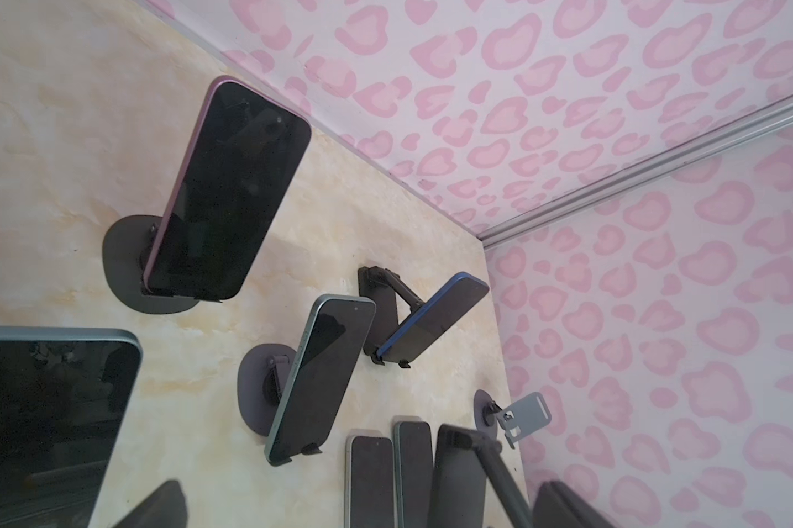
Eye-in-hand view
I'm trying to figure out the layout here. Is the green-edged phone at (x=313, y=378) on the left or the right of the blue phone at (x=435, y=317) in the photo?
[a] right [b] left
b
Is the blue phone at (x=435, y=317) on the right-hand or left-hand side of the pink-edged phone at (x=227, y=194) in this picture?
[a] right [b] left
a
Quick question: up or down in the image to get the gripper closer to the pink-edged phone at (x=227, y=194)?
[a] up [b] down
a
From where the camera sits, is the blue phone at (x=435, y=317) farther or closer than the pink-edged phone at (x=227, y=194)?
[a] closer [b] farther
b
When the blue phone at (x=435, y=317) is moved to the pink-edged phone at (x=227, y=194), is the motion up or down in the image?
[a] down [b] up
b
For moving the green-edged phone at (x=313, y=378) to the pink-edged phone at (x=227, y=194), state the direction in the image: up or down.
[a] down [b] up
b
